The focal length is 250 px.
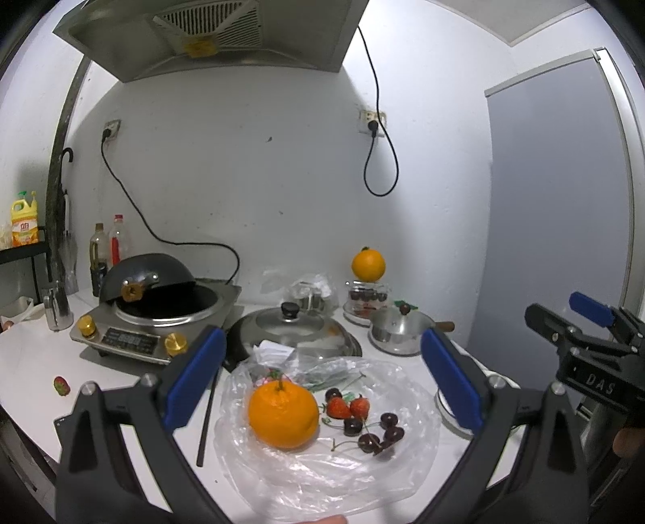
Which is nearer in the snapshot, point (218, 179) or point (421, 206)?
point (218, 179)

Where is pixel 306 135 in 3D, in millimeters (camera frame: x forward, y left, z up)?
(713, 44, 399)

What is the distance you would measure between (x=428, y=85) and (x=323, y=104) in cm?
45.3

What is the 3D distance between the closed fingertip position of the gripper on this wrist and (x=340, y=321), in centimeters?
58.9

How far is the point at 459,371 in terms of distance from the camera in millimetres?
74

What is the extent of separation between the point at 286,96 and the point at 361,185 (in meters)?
0.395

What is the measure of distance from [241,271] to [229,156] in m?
0.372

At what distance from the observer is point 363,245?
0.797 metres

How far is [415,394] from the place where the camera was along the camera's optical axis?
1.022 ft

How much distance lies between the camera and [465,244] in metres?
0.850

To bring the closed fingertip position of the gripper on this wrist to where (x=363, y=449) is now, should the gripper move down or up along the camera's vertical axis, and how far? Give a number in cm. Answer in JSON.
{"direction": "down", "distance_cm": 21.4}

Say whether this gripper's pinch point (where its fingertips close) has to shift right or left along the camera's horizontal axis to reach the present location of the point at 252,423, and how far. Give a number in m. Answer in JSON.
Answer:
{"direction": "left", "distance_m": 0.082}

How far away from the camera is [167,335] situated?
0.361m

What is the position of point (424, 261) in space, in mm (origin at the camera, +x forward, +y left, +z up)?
(837, -375, -4)

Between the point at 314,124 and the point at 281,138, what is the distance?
113mm

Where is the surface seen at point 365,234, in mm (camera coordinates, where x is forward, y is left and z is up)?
(792, -147, 85)

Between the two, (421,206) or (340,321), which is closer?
(340,321)

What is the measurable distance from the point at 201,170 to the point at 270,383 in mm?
681

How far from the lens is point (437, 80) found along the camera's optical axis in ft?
2.364

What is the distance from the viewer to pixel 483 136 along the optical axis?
2.581 ft

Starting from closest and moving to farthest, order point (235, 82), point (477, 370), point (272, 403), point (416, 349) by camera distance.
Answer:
point (477, 370)
point (272, 403)
point (416, 349)
point (235, 82)

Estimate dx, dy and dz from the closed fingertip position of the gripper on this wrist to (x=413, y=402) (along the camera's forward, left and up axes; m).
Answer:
(0.173, -0.137, -0.176)

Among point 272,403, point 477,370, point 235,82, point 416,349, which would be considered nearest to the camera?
point 477,370

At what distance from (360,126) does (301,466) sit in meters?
0.870

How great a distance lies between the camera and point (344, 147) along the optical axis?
734 mm

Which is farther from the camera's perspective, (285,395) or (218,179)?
(218,179)

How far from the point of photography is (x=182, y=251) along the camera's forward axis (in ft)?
2.354
